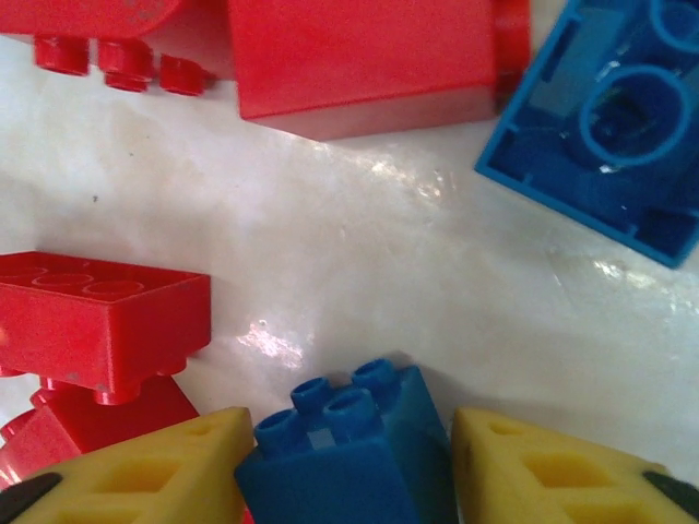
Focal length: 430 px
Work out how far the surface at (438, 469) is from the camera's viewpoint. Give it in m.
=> About 0.085 meters from the camera.
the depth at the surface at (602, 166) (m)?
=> The camera is 0.063 meters from the surface at (602, 166).
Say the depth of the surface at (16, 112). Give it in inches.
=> Its depth is about 4.9 inches.
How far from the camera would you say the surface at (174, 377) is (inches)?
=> I'd estimate 4.8 inches.
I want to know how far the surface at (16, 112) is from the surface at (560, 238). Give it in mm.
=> ~149 millimeters
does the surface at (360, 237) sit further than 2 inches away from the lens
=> yes
